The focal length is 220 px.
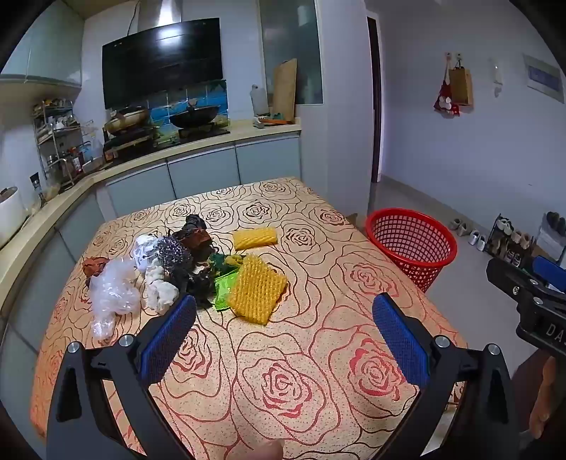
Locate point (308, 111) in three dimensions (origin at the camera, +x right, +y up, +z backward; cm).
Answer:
(13.4, 64.8, -101.3)

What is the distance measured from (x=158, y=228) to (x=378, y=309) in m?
0.507

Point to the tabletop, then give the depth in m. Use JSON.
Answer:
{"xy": [318, 283], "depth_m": 0.299}

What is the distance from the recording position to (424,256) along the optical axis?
456 millimetres

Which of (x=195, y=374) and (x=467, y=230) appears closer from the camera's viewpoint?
(x=195, y=374)

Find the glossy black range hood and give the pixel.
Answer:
(163,60)

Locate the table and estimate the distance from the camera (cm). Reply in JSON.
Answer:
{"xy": [318, 354], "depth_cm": 21.0}

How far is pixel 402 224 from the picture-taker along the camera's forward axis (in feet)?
1.578

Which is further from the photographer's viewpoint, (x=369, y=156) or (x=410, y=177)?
(x=410, y=177)

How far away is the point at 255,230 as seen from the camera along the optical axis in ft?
1.296

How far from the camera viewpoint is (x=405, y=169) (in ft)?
6.713

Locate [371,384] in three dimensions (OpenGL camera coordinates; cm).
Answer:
(9.1, -15.1, -17.0)

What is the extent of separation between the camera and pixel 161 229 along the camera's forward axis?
461mm

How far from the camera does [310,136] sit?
1081 mm

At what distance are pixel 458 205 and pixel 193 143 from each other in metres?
2.181

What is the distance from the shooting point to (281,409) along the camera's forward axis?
159 mm

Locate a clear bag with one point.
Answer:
[111, 295]

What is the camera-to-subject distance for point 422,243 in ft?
1.506

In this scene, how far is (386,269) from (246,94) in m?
1.612

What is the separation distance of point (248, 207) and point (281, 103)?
0.972 metres

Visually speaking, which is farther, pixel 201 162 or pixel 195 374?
pixel 201 162
